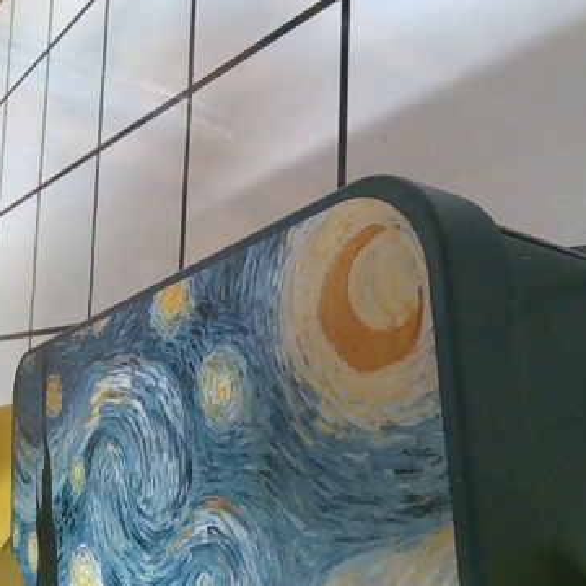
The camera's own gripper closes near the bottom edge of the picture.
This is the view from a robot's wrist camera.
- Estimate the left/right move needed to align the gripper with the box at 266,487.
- left 7 mm
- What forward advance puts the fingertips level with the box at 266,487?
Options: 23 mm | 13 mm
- 13 mm
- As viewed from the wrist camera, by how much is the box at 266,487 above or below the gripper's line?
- up 7 mm
